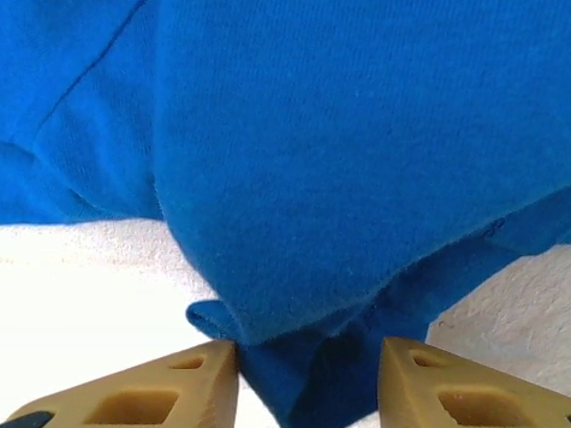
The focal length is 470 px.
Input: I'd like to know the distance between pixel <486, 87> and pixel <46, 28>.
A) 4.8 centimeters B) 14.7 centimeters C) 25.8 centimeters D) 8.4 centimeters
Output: D) 8.4 centimeters
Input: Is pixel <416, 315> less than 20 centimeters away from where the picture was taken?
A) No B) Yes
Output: B) Yes
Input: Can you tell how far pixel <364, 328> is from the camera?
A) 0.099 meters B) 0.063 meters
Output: A) 0.099 meters
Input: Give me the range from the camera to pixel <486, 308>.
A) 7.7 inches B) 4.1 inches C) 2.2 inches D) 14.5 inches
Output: B) 4.1 inches
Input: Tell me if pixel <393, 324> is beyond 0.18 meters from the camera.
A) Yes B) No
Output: B) No
